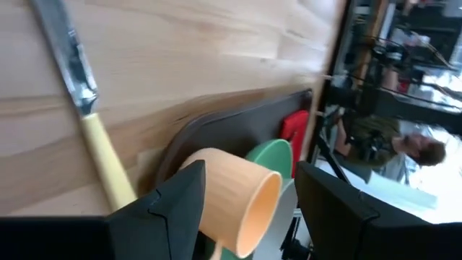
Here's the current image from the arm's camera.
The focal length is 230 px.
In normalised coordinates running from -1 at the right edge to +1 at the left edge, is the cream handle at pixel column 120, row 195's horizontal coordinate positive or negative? Positive.
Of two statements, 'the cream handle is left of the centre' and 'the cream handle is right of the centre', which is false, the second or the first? The second.
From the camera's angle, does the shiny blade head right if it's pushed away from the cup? No.
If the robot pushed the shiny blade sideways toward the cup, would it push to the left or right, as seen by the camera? Right.
